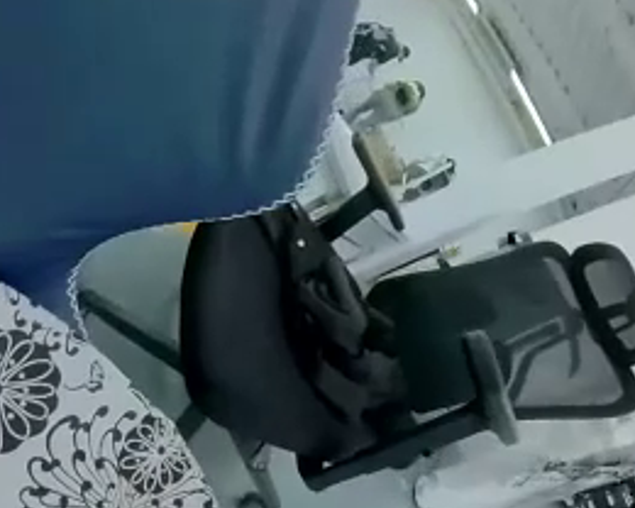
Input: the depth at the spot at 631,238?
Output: The spot at 631,238 is at a depth of 6.9 ft.
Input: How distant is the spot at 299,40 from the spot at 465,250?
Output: The straight-line distance between the spot at 465,250 and the spot at 299,40 is 10.5 ft.
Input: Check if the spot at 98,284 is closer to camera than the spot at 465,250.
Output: Yes
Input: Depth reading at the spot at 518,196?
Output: From the look of it, the spot at 518,196 is 5.7 ft from the camera.
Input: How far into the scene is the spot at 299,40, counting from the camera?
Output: The spot at 299,40 appears at a camera distance of 0.7 ft.
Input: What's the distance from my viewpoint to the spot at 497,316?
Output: The distance between the lens and the spot at 497,316 is 2.4 ft.
